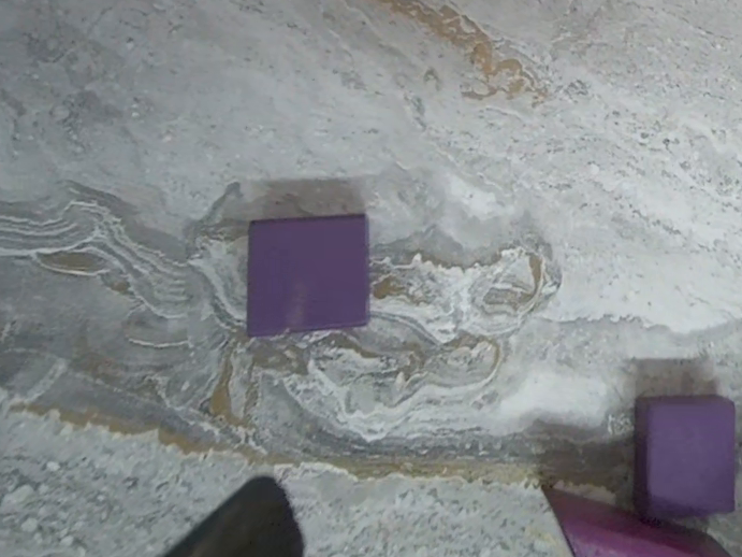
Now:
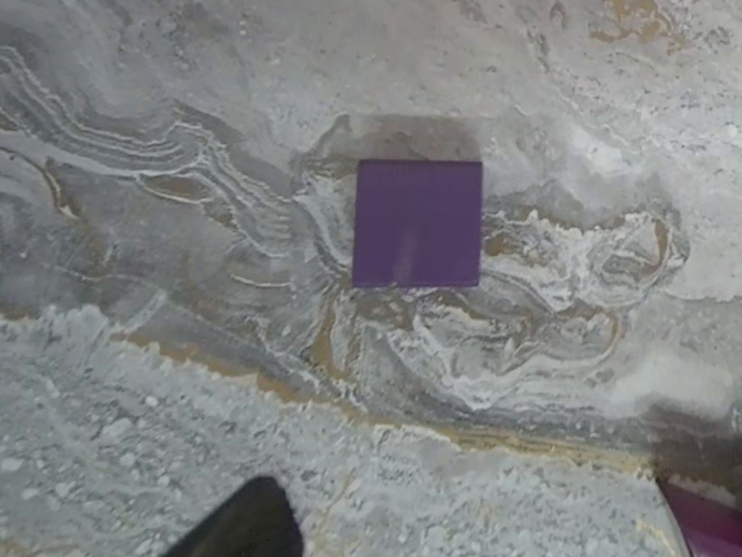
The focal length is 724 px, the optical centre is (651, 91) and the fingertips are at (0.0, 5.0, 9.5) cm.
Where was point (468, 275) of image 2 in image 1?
[358, 318]
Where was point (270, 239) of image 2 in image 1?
[166, 302]
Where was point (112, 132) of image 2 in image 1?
[7, 216]
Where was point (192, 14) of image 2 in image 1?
[85, 101]
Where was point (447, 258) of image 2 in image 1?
[337, 303]
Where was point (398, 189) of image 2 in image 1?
[288, 245]
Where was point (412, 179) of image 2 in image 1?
[301, 234]
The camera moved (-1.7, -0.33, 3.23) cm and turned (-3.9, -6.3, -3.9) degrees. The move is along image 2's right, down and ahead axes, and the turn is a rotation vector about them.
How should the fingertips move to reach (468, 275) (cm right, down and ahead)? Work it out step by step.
In image 1: (358, 318)
Lens distortion: small, but non-square pixels can throw off triangulation
Depth by eye ≈ 17.9 cm
Right of the camera ≈ -4.5 cm
Down from the camera ≈ 4.3 cm
From the fingertips = (right, down, depth) − fingertips = (-4.5, 4.3, 17.9) − (0.0, 5.0, 9.5) = (-4.5, -0.7, 8.4) cm
Would closing now pinch that exact spot? no
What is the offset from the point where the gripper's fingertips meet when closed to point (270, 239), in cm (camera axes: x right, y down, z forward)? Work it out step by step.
In image 1: (166, 302)
Lens distortion: small, but non-square pixels can throw off triangulation
Depth by eye ≈ 18.3 cm
Right of the camera ≈ -9.6 cm
Down from the camera ≈ 3.5 cm
From the fingertips = (right, down, depth) − fingertips = (-9.6, 3.5, 18.3) − (0.0, 5.0, 9.5) = (-9.6, -1.5, 8.8) cm
Would closing now pinch that exact spot? no
